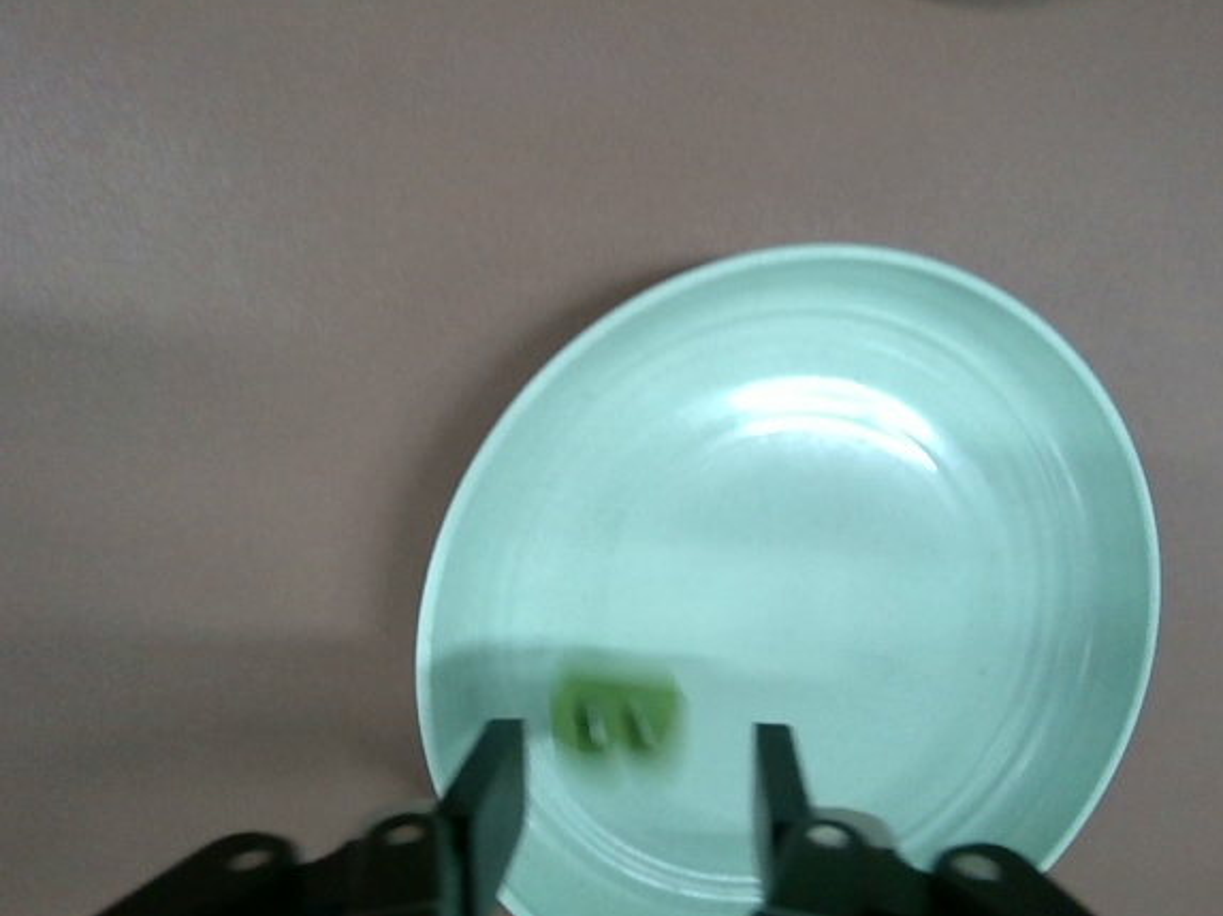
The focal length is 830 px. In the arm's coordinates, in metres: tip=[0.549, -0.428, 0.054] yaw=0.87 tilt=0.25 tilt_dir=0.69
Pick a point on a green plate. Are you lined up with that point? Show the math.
Green plate: pixel (1002, 596)
Spot straight below the gripper: (602, 700)
Gap right in the image ~ 0.116 m
Gap up in the image ~ 0.016 m
Image right, in the arm's axes = (cos(yaw), sin(yaw)) = (cos(0.87), sin(0.87)) = (0.645, 0.764)
Image up, in the arm's axes = (-sin(yaw), cos(yaw)) = (-0.764, 0.645)
Move = gap right * image right + gap up * image up = 0.116 * (0.645, 0.764) + 0.016 * (-0.764, 0.645) = (0.063, 0.099) m
Goal = tip + move = (0.549, -0.428) + (0.063, 0.099) = (0.612, -0.329) m
Distance to move = sqrt(0.063**2 + 0.099**2) = 0.117 m
Lined up (within 0.02 m)? 0.117 >= 0.02, so no
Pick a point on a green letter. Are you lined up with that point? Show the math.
Green letter: pixel (620, 716)
Spot straight below the gripper: (602, 700)
Gap right in the image ~ 0.005 m
Gap up in the image ~ -0.005 m
Image right, in the arm's axes = (cos(yaw), sin(yaw)) = (cos(0.87), sin(0.87)) = (0.645, 0.764)
Image up, in the arm's axes = (-sin(yaw), cos(yaw)) = (-0.764, 0.645)
Move = gap right * image right + gap up * image up = 0.005 * (0.645, 0.764) + (-0.005) * (-0.764, 0.645) = (0.007, 0.001) m
Goal = tip + move = (0.549, -0.428) + (0.007, 0.001) = (0.556, -0.427) m
Distance to move = sqrt(0.007**2 + 0.001**2) = 0.007 m
Lined up (within 0.02 m)? 0.007 < 0.02, so yes
